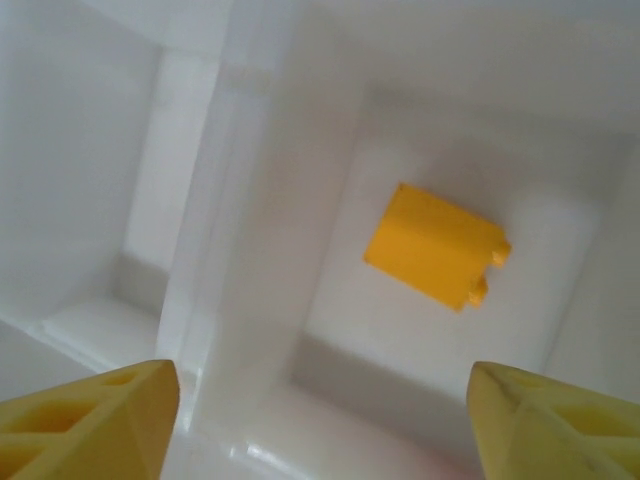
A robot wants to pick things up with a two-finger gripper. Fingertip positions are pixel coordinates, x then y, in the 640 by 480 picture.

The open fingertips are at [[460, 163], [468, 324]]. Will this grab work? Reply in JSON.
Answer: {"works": true}

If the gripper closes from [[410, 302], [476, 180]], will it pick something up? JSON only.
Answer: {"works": true}

